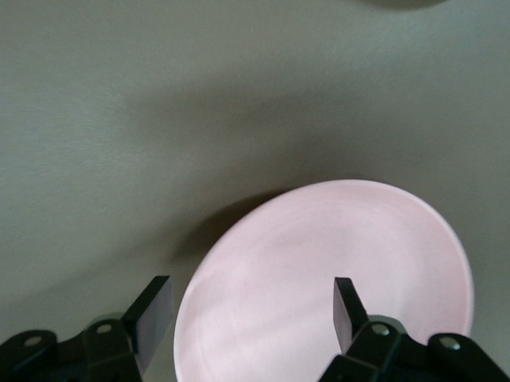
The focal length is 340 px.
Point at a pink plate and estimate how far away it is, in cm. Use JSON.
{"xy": [255, 320], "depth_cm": 23.9}
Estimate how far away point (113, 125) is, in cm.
20.3
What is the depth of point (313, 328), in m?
0.250
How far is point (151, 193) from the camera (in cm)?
21.4
